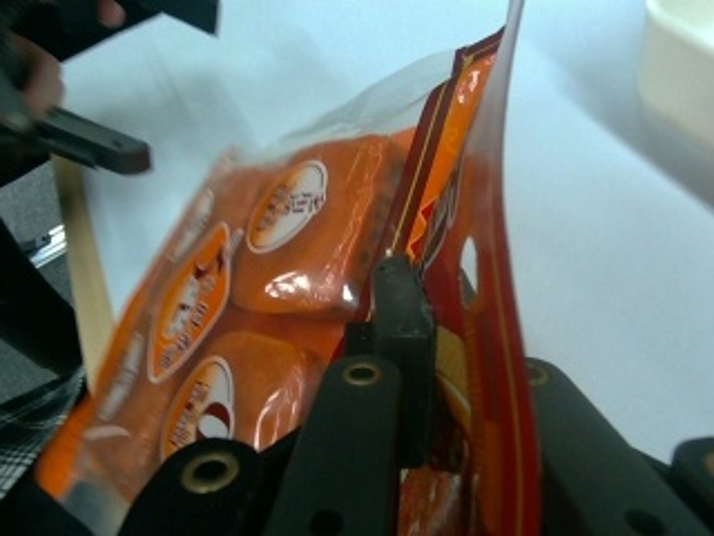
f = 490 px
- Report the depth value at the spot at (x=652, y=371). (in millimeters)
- I'd estimate 171 millimeters.
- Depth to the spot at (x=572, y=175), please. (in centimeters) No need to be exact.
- 22 centimeters, roughly.
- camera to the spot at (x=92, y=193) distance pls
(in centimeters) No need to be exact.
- Roughly 30 centimeters from the viewpoint.
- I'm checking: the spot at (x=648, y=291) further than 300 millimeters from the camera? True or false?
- false
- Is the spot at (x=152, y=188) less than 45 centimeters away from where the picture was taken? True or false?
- true
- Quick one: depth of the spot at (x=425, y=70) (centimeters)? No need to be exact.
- Roughly 27 centimeters from the viewpoint.
